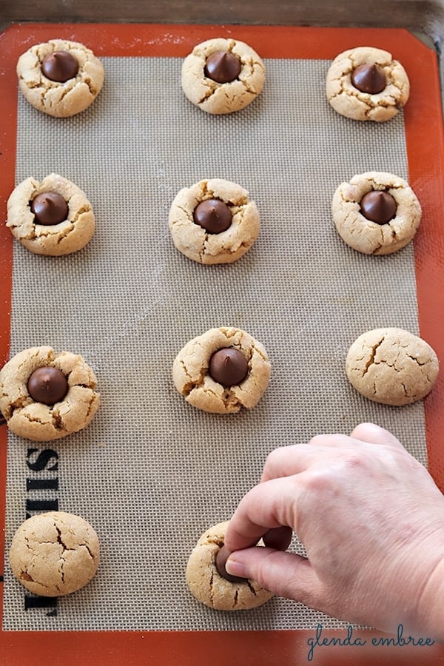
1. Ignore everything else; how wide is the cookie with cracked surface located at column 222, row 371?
Just about 5.4 centimetres.
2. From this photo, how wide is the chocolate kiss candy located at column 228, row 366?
Around 2.2 centimetres across.
